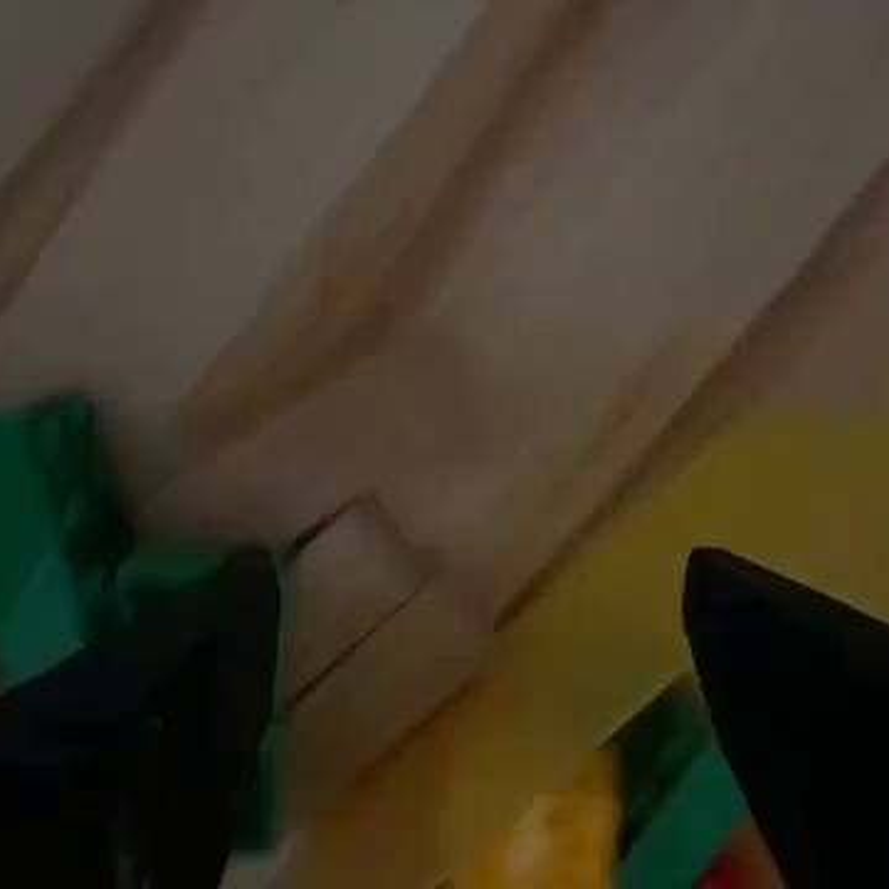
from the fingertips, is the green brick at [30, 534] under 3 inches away No.
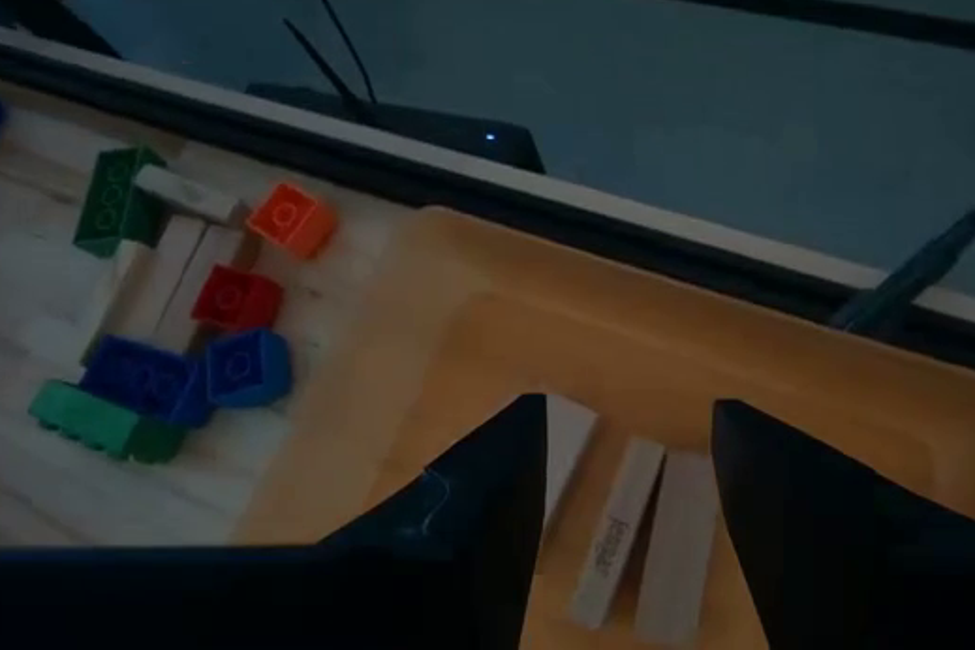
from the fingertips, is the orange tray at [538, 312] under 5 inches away No.
